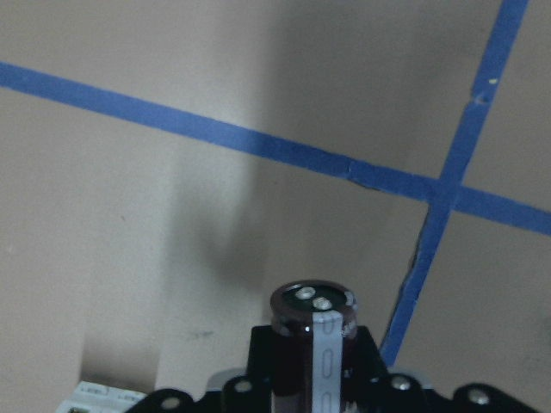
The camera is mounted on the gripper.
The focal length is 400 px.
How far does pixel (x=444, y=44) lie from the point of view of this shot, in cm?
15.6
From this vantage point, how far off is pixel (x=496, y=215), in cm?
17.0
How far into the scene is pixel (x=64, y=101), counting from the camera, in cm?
16.2
